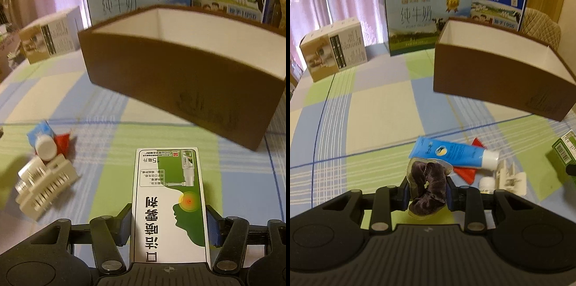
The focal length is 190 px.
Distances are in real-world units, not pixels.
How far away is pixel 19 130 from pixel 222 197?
1.232 ft

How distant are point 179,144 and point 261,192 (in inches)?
4.86

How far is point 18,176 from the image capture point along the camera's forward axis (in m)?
0.263

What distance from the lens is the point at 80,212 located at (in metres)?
0.213

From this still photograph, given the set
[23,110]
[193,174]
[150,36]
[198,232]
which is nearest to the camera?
[198,232]

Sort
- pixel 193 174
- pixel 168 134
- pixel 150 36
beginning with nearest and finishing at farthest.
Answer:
pixel 193 174 → pixel 168 134 → pixel 150 36

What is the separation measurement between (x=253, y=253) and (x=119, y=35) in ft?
1.034

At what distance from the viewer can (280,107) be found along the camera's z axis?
291 mm

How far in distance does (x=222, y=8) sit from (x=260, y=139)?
41.8 centimetres

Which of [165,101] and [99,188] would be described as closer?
[99,188]

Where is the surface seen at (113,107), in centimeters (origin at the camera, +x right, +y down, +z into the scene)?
(-5.1, -6.2, 33.3)

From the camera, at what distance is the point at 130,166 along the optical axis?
24.9 cm

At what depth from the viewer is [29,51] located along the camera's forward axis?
523 millimetres

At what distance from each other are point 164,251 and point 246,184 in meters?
0.153

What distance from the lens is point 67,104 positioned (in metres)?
0.361

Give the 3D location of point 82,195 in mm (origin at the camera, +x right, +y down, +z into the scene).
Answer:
(-76, 63, 229)

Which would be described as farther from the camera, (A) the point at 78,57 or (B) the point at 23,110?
(A) the point at 78,57

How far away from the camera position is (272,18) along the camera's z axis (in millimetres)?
390

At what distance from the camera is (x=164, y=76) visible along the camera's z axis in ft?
0.836

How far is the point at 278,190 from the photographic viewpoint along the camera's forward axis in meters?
0.194

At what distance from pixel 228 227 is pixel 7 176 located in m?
0.324

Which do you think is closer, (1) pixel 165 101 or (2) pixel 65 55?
(1) pixel 165 101

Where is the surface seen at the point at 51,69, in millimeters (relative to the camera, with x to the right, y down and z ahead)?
(-267, -213, 493)
